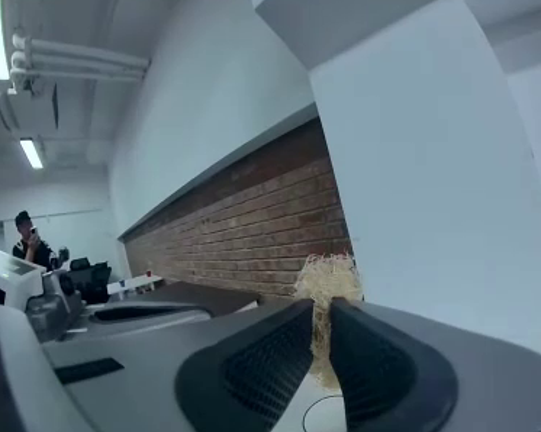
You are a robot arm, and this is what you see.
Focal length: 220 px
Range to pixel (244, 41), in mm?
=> It's roughly 734 mm from the lens.
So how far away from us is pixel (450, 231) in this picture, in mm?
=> Approximately 318 mm.
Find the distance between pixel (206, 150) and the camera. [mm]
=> It's roughly 1009 mm from the lens.
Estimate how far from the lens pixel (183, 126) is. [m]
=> It's 1.178 m away.
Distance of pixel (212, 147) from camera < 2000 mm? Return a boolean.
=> true
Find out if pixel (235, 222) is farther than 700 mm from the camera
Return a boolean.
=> true
